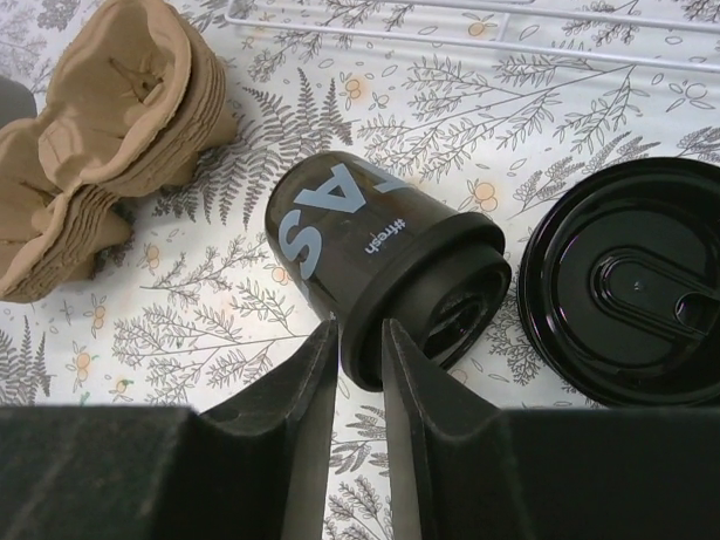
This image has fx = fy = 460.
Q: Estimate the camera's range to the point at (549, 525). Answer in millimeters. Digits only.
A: 30
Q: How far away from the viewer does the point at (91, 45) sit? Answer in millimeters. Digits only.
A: 281
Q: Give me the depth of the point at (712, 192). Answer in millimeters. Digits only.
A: 154
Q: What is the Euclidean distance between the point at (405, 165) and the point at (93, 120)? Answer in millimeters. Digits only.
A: 201
